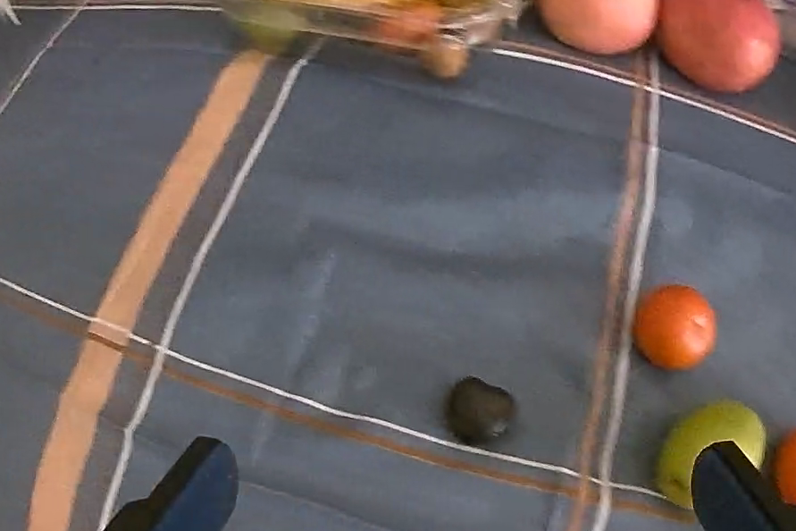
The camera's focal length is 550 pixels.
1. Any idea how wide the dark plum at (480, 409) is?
I'd estimate 2.7 centimeters.
